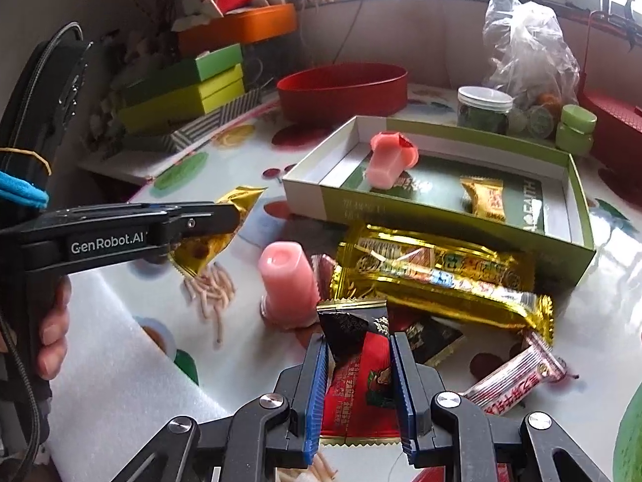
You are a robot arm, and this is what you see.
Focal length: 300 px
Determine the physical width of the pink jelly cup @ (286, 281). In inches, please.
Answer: I'd estimate 1.2 in.
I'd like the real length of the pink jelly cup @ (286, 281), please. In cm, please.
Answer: It measures roughly 5.5 cm.
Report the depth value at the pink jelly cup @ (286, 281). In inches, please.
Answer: Its depth is about 6.5 in.
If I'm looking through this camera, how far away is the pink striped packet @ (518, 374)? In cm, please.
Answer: The camera is 12.7 cm from the pink striped packet @ (518, 374).
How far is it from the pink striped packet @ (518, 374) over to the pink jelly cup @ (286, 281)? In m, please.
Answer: I get 0.132 m.
